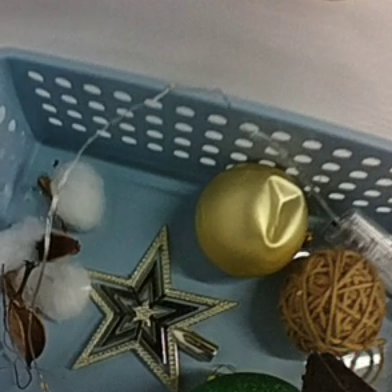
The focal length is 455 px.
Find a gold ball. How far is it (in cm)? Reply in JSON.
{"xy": [251, 220], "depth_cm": 20.0}
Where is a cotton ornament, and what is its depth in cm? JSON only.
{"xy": [39, 258], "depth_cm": 23.0}
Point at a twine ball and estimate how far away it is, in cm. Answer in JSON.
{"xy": [332, 301], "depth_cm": 18.5}
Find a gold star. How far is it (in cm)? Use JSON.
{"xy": [148, 311], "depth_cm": 23.3}
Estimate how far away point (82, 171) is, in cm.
24.0
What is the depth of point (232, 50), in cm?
29.8
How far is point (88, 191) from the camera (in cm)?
23.9
